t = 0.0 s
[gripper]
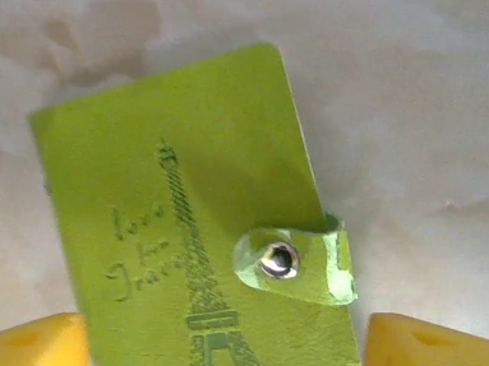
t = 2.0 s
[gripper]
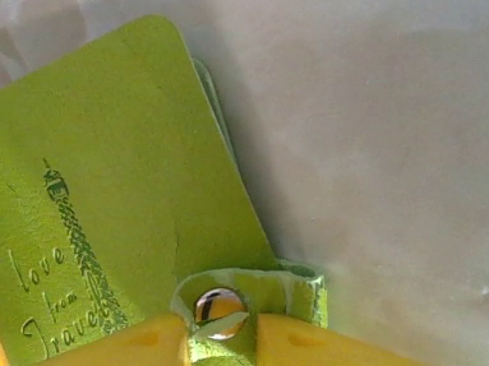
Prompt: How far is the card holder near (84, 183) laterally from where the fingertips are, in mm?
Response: left by 27

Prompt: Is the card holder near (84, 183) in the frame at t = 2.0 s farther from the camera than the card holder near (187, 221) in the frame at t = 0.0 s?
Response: No

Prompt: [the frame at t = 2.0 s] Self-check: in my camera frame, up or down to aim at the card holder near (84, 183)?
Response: up

